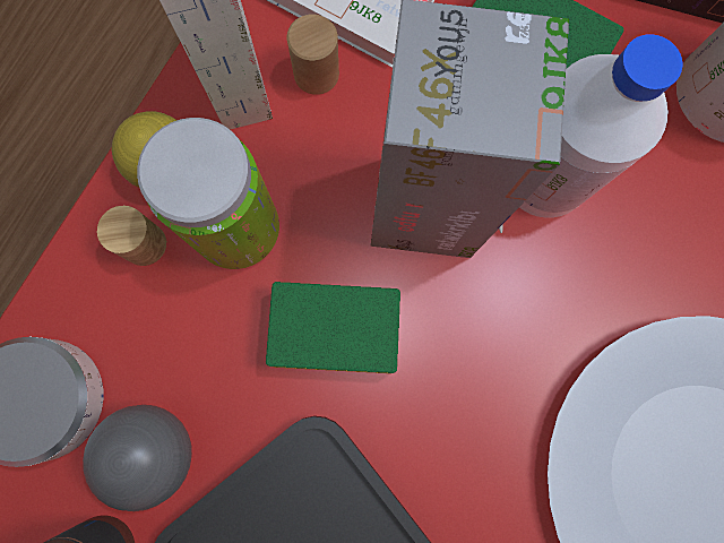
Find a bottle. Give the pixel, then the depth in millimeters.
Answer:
(608, 121), 325 millimeters

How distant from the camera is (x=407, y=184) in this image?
12.00 inches

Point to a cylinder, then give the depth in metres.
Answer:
(131, 235), 0.404 metres

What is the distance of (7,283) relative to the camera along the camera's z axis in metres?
1.19

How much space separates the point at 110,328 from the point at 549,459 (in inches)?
12.87

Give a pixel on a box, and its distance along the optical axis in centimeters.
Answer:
(467, 123), 25.8 centimeters

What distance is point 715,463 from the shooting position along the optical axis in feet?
1.39

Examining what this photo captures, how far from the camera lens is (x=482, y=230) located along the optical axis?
0.37 metres

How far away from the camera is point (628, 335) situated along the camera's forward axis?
0.42 metres

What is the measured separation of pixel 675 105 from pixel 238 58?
0.34 m

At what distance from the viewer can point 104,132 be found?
124.9cm

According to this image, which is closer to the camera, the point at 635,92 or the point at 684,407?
the point at 635,92

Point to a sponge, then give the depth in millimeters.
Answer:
(334, 327), 405 millimeters

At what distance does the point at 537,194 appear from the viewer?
0.42m

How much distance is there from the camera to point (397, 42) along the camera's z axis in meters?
0.26

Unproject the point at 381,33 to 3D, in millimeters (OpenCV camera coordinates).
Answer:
(15, -185, 461)

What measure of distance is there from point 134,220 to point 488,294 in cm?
25.9

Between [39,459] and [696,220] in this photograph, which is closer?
[39,459]

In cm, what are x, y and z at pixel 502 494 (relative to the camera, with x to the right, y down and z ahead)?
(10.0, 15.8, 42.0)

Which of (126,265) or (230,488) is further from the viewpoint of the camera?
(126,265)

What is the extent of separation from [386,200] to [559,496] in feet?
0.78
